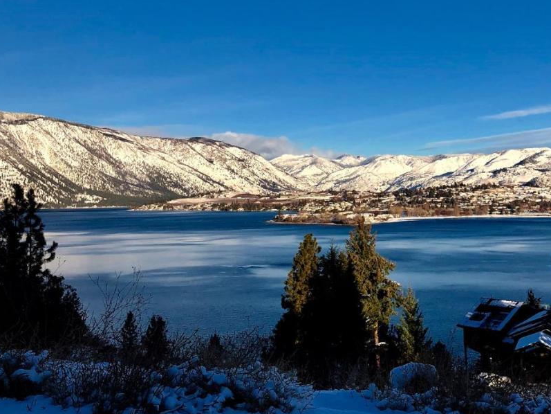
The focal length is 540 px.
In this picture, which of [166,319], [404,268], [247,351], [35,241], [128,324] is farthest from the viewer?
[404,268]

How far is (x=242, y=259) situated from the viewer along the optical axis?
74385mm

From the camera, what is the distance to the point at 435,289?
46873 millimetres

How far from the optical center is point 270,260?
73065mm

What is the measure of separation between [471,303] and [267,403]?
3641 centimetres

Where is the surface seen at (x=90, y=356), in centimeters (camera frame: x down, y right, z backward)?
(219, -270, -826)

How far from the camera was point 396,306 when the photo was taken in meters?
28.2

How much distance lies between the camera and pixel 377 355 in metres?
24.4

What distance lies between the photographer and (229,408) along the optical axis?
23.0ft

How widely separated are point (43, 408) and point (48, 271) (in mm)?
22093

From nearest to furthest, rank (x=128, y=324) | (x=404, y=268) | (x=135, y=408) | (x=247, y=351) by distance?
(x=135, y=408) < (x=247, y=351) < (x=128, y=324) < (x=404, y=268)

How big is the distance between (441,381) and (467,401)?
2.67ft

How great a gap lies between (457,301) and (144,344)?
117 ft

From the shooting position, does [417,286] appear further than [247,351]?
Yes

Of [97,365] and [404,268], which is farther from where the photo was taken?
[404,268]

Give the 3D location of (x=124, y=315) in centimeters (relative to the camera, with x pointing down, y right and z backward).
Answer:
(723, -995, -3724)

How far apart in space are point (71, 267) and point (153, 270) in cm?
1014

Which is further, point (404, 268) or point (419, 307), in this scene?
point (404, 268)

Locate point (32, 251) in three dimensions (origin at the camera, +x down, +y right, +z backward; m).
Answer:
(2.11, -11.35, -26.84)

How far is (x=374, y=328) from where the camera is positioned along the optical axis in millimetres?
26169

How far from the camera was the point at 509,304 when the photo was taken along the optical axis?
25973 millimetres

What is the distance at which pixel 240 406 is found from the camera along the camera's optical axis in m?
7.04

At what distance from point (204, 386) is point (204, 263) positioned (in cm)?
6445
